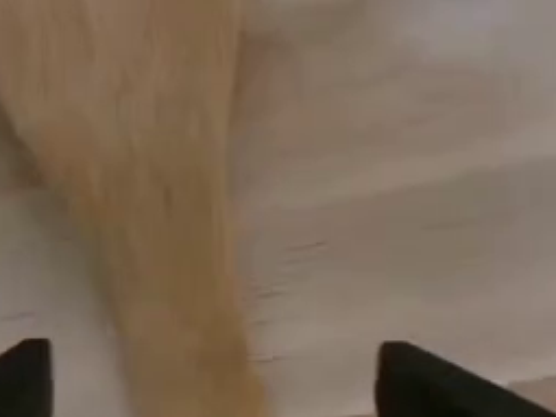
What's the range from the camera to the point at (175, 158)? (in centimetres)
11.4 cm
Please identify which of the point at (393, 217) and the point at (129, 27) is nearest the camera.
the point at (129, 27)
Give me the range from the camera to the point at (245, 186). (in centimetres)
12.3 cm
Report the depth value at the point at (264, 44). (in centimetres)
11.5 cm
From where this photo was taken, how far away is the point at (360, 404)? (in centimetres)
14.5 cm
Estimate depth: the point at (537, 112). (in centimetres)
13.0 cm
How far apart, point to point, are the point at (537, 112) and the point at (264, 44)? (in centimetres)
4.8 cm
